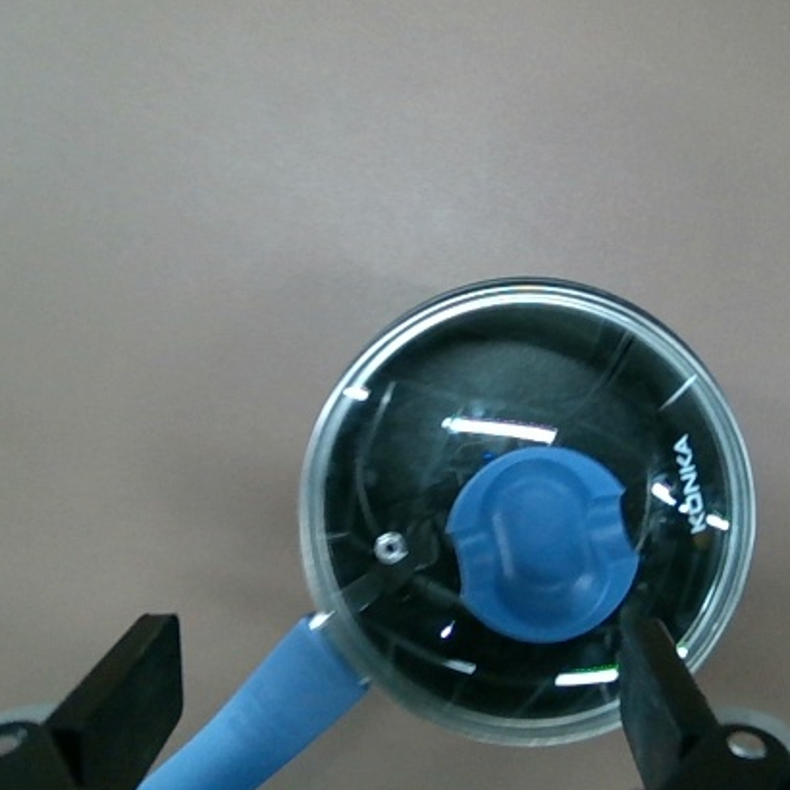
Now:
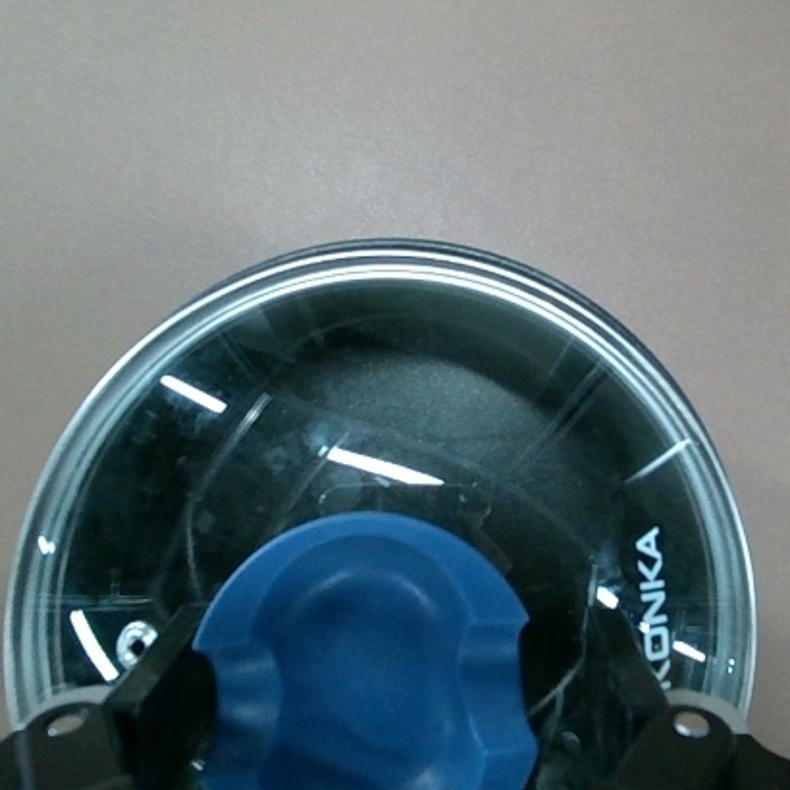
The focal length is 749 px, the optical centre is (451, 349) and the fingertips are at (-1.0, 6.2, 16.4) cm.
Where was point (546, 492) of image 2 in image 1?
[614, 423]
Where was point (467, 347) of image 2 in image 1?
[539, 334]
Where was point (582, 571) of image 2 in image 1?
[641, 469]
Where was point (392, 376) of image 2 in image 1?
[500, 362]
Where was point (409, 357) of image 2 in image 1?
[504, 345]
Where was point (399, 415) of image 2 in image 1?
[515, 389]
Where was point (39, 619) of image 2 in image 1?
[322, 546]
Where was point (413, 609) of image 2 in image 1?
[560, 494]
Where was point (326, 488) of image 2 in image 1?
[486, 442]
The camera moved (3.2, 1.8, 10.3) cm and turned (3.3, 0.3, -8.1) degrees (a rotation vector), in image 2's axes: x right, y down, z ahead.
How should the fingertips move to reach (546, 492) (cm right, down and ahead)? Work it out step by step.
Same point in image 1: (614, 423)
Lens distortion: small
With the camera's turn undone = (614, 423) rotated by (-3.3, -0.3, 8.1) degrees = (596, 489)
Shift in x = 596 - 546 = 50 px
Pixels from centre = 596 - 451 = 145 px
Depth = (focal length * move right - pixels from centre * move ahead) / shift = (749 * 3.2 - 145 * 10.3) / 50 = (2396.8 - 1493.5) / 50 = 903.3 / 50 = 18.1 cm
Right of the camera = (x - centre x) * depth / focal length = (546 - 451) * 18.1 / 749 = 2.3 cm
Down from the camera = (y - centre y) * depth / focal length = (492 - 349) * 18.1 / 749 = 3.5 cm
From the fingertips = (right, down, depth) - fingertips = (2.3, 3.5, 18.1) - (-1.0, 6.2, 16.4) = (3.3, -2.7, 1.7) cm
Between the fingers? no
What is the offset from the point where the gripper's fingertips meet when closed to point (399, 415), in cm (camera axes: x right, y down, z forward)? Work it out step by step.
Same point in image 1: (515, 389)
Lens distortion: small
With the camera's turn undone = (515, 389) rotated by (-3.3, -0.3, 8.1) degrees = (502, 441)
Shift in x = 502 - 399 = 103 px
Pixels from centre = 502 - 451 = 51 px
Depth = (focal length * move right - pixels from centre * move ahead) / shift = (749 * 3.2 - 51 * 10.3) / 103 = (2396.8 - 525.3) / 103 = 1871.5 / 103 = 18.2 cm
Right of the camera = (x - centre x) * depth / focal length = (399 - 451) * 18.2 / 749 = -1.3 cm
Down from the camera = (y - centre y) * depth / focal length = (415 - 349) * 18.2 / 749 = 1.6 cm
From the fingertips = (right, down, depth) - fingertips = (-1.3, 1.6, 18.2) - (-1.0, 6.2, 16.4) = (-0.3, -4.6, 1.8) cm
Between the fingers? no
